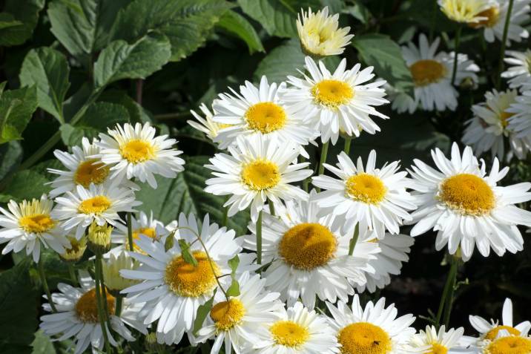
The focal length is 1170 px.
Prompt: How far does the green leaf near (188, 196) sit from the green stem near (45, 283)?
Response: Approximately 14.8 cm.

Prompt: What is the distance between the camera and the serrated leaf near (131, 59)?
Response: It's roughly 69.6 cm from the lens.

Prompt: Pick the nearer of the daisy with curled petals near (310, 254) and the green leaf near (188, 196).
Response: I'd say the daisy with curled petals.

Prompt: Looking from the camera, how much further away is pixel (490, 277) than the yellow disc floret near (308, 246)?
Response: My estimate is 21.1 cm.

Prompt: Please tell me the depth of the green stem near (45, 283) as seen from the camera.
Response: The green stem near (45, 283) sits about 55.1 cm away.

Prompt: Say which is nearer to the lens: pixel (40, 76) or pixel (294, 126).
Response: That would be pixel (294, 126).

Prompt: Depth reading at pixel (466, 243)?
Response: Around 51.8 cm.

